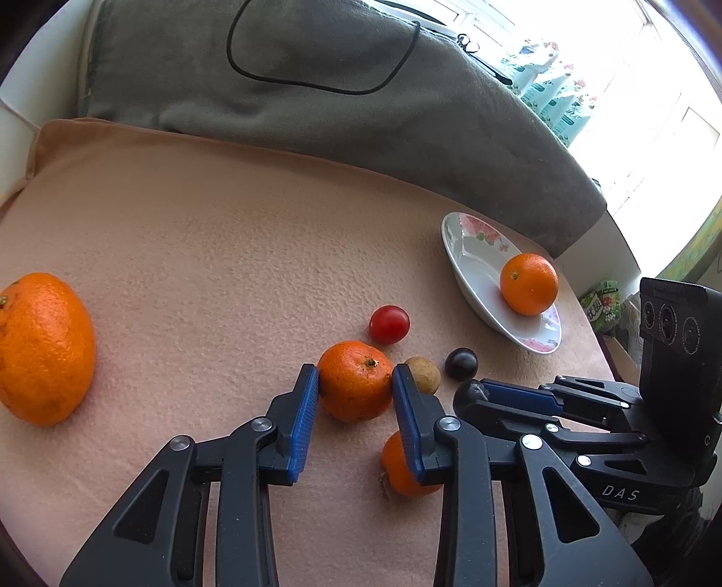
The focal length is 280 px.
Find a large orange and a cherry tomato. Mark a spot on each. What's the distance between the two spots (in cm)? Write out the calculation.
Large orange: pixel (527, 280), depth ≈ 22.7 cm
Cherry tomato: pixel (389, 324), depth ≈ 16.5 cm
Offset in the image plane ≈ 14.7 cm
Depth offset = 22.7 - 16.5 = 6.2 cm
Total distance = sqrt(offset in the image plane^2 + depth offset^2) = sqrt(14.7^2 + 6.2^2) = 16.0 cm
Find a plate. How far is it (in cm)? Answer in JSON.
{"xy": [477, 249], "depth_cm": 29.2}
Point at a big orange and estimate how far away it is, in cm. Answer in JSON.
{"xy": [354, 371], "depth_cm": 11.6}
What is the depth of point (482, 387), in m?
0.142
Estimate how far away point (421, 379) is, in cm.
14.4
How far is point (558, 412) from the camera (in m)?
0.121
